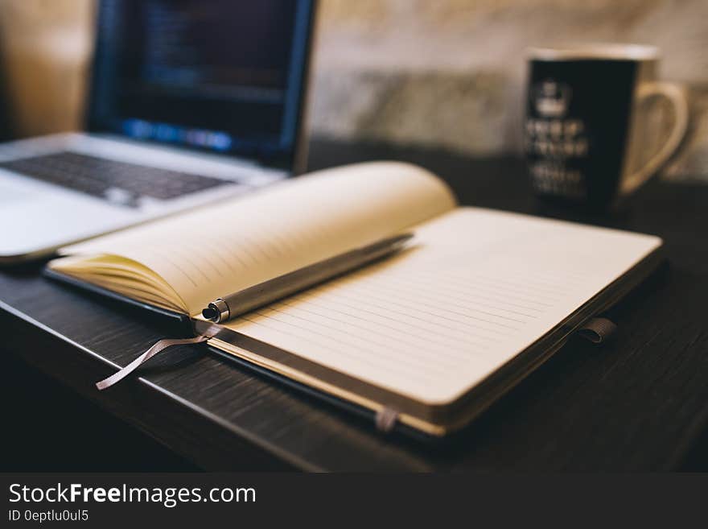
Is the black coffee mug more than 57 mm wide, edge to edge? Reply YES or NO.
YES
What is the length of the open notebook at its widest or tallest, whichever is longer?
260 mm
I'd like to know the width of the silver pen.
8 mm
